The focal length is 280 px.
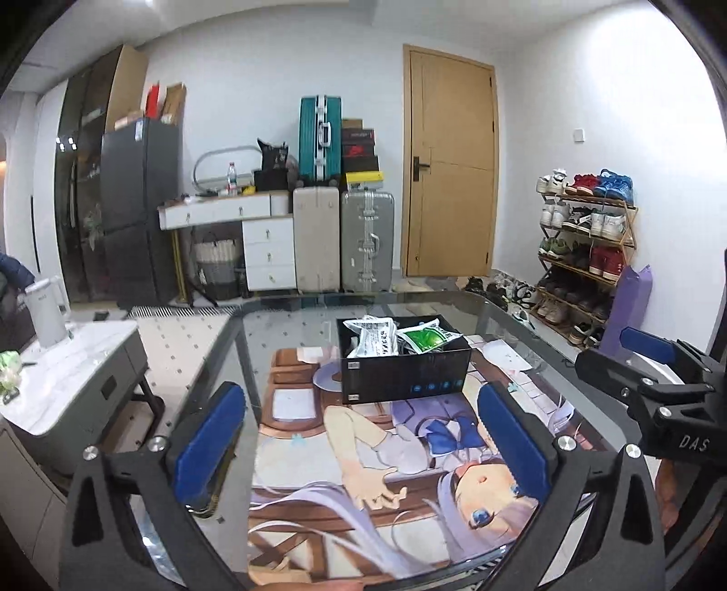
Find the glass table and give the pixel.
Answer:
(303,322)

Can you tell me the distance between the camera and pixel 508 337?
558mm

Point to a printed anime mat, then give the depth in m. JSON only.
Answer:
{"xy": [363, 477], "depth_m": 0.244}

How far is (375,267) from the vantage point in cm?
183.6

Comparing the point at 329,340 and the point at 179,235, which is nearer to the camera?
the point at 329,340

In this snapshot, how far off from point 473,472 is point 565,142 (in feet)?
7.097

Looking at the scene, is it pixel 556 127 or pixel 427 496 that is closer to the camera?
pixel 427 496

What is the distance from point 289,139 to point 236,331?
1.874m

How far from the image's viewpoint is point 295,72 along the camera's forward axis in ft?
5.416

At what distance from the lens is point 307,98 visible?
4.690ft

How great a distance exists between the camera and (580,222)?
115.4 cm

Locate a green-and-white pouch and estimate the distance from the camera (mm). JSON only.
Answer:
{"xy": [427, 337], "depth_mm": 360}

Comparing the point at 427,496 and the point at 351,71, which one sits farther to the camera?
the point at 351,71

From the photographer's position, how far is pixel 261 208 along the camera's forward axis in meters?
1.619

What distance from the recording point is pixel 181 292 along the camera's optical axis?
1.831 metres

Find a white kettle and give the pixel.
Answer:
[45,313]

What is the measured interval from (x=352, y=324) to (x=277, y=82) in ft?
7.605

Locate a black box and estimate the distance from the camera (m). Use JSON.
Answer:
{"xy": [404, 375], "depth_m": 0.347}

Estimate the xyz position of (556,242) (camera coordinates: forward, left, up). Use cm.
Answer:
(144.6, -125.1, 38.2)

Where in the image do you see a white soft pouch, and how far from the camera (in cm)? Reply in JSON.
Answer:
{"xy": [372, 338], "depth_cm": 37.4}

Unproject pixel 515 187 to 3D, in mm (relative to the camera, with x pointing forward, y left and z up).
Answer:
(2034, -1353, 1010)

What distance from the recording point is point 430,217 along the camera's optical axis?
7.454ft

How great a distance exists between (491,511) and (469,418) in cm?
14.2
